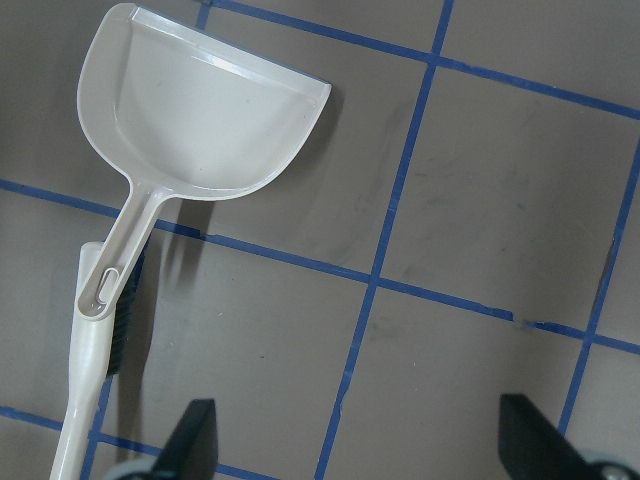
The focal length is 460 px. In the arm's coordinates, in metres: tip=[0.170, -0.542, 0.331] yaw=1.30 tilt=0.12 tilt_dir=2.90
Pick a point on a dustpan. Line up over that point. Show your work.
Dustpan: pixel (198, 119)
Going straight down, the gripper lands at: (336, 302)
Offset right in the picture ≈ -0.141 m
Offset up in the picture ≈ 0.193 m
Picture right, in the arm's axes = (cos(yaw), sin(yaw)) = (cos(1.30), sin(1.30)) = (0.267, 0.964)
Picture up, in the arm's axes = (-sin(yaw), cos(yaw)) = (-0.964, 0.267)
Move = offset right × picture right + offset up × picture up = -0.141 × (0.267, 0.964) + 0.193 × (-0.964, 0.267) = (-0.224, -0.084) m
Goal = tip + move = (0.170, -0.542) + (-0.224, -0.084) = (-0.054, -0.626) m
Length of the move = √((-0.224)² + (-0.084)²) = 0.239 m
Lined up to begin with (within 0.02 m)? 0.239 ≥ 0.02, so no
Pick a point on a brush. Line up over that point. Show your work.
Brush: pixel (98, 342)
Going straight down, the gripper lands at: (336, 302)
Offset right in the picture ≈ -0.227 m
Offset up in the picture ≈ -0.029 m
Picture right, in the arm's axes = (cos(yaw), sin(yaw)) = (cos(1.30), sin(1.30)) = (0.267, 0.964)
Picture up, in the arm's axes = (-sin(yaw), cos(yaw)) = (-0.964, 0.267)
Move = offset right × picture right + offset up × picture up = -0.227 × (0.267, 0.964) + (-0.029) × (-0.964, 0.267) = (-0.033, -0.227) m
Goal = tip + move = (0.170, -0.542) + (-0.033, -0.227) = (0.137, -0.769) m
Length of the move = √((-0.033)² + (-0.227)²) = 0.229 m
Lined up to begin with (within 0.02 m)? 0.229 ≥ 0.02, so no
